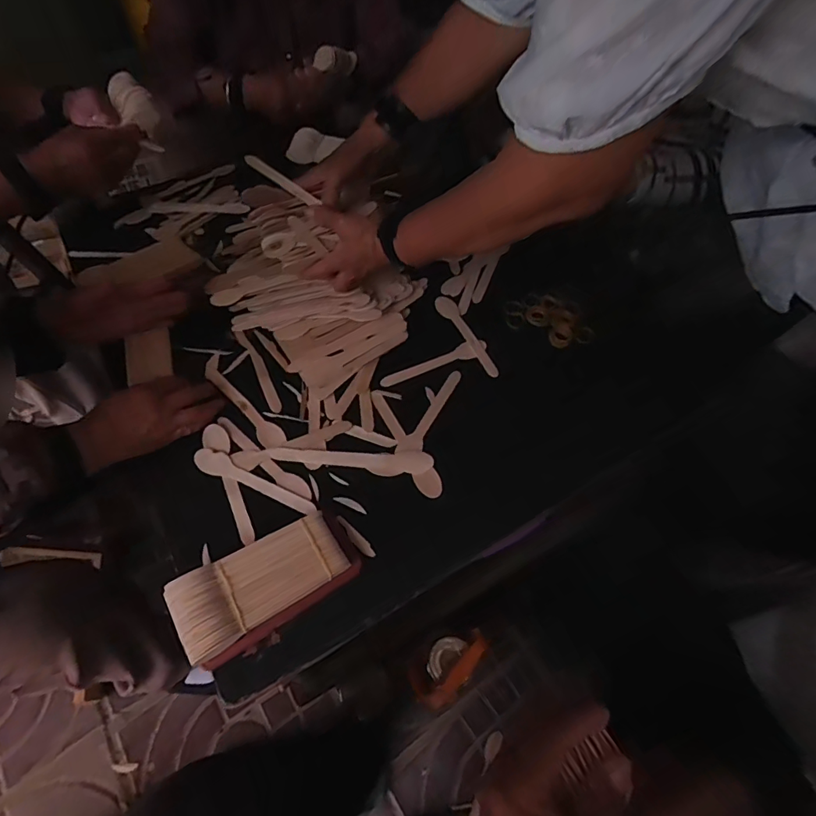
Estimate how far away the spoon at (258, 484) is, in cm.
52.8
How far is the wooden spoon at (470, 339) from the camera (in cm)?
66.0
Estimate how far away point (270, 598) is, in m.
0.437
